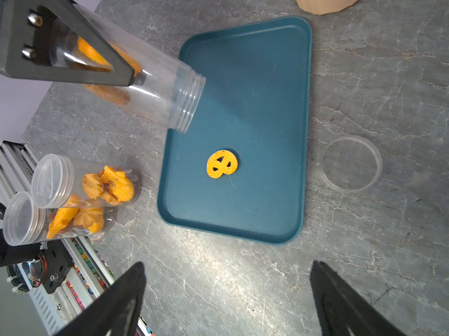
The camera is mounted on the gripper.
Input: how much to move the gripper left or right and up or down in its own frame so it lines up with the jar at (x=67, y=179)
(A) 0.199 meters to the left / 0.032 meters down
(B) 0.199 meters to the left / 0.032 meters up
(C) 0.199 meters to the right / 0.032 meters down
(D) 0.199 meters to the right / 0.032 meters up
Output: A
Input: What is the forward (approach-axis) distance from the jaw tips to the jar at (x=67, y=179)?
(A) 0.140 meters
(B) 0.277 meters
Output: A
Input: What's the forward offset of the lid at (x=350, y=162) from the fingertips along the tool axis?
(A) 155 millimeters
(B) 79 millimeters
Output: A
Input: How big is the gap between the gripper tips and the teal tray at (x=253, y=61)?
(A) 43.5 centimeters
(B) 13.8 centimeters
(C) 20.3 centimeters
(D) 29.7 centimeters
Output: D
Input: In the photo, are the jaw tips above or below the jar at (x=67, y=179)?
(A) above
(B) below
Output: B
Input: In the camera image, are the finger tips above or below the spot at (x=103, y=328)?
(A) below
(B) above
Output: B
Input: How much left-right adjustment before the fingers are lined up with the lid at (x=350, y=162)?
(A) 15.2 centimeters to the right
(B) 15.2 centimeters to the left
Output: A
